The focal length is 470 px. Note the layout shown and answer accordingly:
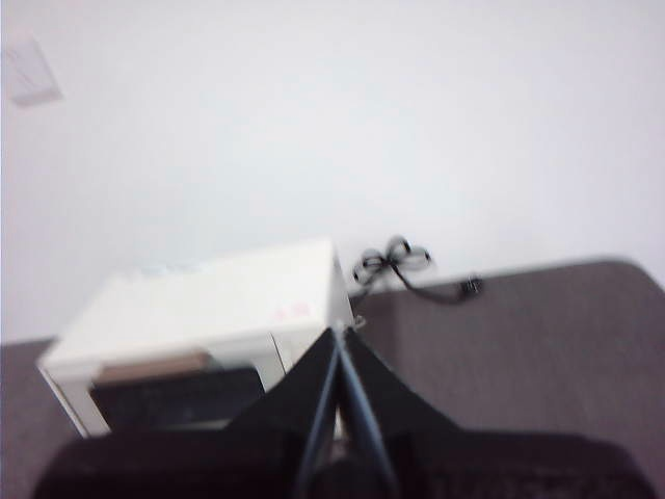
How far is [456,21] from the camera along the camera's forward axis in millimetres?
717

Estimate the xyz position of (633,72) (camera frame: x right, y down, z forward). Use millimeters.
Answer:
(461, -278, 742)

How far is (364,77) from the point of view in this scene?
2.484ft

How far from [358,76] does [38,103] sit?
0.540 meters

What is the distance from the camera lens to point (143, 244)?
0.907 m

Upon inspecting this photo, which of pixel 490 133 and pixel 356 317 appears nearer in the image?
pixel 490 133

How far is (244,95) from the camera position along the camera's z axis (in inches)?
30.55

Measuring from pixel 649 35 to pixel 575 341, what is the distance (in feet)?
1.584

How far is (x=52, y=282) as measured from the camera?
95.2 centimetres

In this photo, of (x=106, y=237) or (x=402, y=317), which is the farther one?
(x=106, y=237)

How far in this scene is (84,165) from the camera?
84.0 cm

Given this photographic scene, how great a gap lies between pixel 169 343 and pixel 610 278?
28.73 inches

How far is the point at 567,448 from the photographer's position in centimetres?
5.6

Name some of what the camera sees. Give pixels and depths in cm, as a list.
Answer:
- oven (209, 323): 57.1 cm

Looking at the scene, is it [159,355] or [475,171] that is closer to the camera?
[159,355]

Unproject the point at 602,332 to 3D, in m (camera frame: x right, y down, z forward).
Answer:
(0.395, 0.127, 0.712)

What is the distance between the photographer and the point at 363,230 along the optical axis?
87.6cm

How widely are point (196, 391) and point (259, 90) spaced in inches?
18.81
